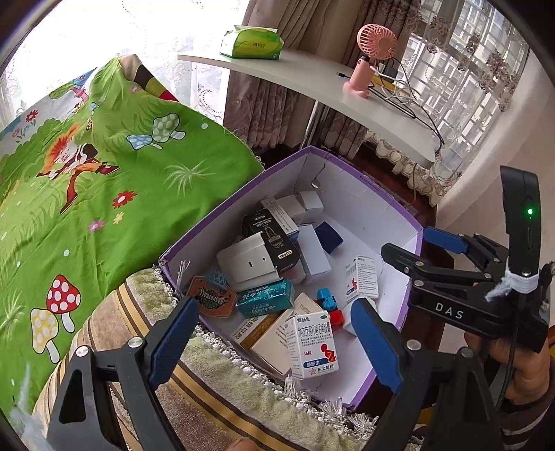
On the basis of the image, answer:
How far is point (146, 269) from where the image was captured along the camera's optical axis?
179 millimetres

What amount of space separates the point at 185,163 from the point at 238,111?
0.747 meters

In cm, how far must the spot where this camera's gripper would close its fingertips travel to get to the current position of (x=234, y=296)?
15.9

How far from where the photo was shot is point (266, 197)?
0.326 m

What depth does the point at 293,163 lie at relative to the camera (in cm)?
32.6

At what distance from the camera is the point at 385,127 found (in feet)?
0.901

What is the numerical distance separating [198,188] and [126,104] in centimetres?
24.9

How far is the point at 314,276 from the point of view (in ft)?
0.969

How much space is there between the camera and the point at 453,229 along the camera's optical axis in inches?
38.18

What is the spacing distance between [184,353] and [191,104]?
0.909 metres

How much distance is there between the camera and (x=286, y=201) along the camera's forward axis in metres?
0.351

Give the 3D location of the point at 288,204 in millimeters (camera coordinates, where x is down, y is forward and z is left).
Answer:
(-59, 349, -24)

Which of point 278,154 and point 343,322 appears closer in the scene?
point 343,322

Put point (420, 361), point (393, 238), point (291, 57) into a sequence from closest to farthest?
1. point (420, 361)
2. point (393, 238)
3. point (291, 57)

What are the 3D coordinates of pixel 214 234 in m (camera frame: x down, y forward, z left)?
(-0.006, 0.251, 0.072)

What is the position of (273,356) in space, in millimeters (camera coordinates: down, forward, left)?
(132, 216, 0)

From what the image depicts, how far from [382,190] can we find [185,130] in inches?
12.96

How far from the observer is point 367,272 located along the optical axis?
313 millimetres

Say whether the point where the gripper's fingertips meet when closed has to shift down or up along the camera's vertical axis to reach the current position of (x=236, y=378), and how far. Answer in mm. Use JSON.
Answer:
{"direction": "down", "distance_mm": 53}

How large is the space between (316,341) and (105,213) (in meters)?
0.289

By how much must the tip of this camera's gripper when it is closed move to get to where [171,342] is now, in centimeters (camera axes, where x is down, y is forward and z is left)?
(0.9, -5.4, 4.4)

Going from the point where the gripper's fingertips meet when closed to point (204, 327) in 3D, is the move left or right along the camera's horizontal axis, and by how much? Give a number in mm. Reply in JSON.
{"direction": "left", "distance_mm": 58}

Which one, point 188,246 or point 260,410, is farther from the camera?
point 188,246

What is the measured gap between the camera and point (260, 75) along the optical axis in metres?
0.327

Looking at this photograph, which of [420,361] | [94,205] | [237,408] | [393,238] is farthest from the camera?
[393,238]

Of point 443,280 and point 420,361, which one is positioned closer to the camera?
point 420,361

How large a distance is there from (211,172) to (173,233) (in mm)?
106
